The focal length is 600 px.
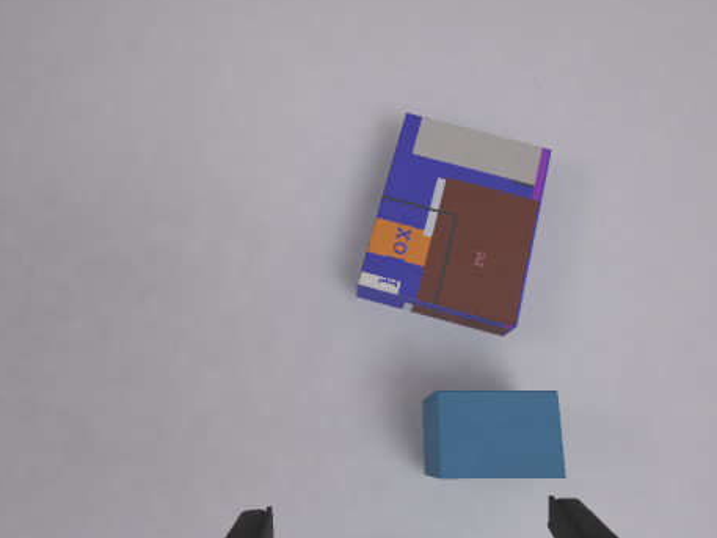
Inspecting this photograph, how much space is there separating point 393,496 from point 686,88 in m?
0.263

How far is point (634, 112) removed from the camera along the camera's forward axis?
316 mm

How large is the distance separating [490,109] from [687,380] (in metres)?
0.165

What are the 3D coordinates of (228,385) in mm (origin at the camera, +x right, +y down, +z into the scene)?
(-59, 52, 270)

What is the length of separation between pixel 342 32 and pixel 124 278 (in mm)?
173

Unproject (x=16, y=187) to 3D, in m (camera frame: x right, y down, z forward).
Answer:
(-0.167, -0.040, 0.296)

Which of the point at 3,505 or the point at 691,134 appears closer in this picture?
the point at 3,505

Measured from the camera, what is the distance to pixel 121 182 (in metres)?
0.298

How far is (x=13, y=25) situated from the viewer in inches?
12.72

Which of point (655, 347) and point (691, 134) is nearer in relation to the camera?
point (655, 347)

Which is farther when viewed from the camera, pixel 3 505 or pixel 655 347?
pixel 655 347

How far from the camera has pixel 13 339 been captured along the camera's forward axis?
10.77 inches

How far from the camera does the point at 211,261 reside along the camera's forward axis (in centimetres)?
28.7

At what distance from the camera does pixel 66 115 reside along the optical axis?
308 mm

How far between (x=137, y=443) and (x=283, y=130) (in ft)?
0.539

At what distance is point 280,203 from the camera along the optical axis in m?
0.296

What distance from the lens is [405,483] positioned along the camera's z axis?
25.9cm
